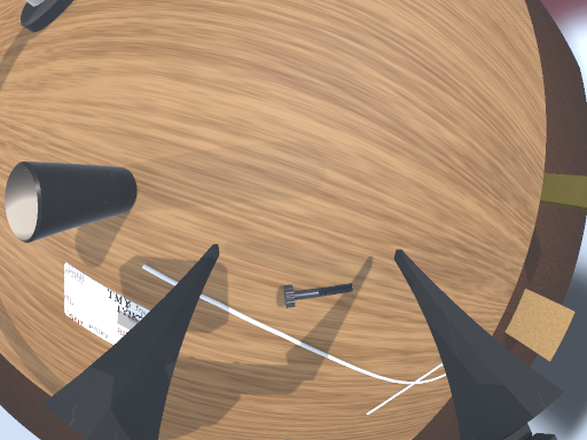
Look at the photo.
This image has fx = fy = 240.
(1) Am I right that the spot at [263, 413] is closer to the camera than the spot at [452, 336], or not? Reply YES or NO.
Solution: NO
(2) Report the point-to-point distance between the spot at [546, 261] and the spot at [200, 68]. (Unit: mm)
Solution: approx 2777 mm
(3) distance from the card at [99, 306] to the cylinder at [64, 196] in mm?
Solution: approx 119 mm
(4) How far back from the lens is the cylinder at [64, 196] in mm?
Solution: It's 58 mm away.
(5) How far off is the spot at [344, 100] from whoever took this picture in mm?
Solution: The camera is 134 mm from the spot at [344, 100].
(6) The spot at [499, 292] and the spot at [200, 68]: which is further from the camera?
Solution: That's the spot at [499, 292].
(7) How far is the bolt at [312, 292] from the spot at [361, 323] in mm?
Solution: That's roughly 57 mm.
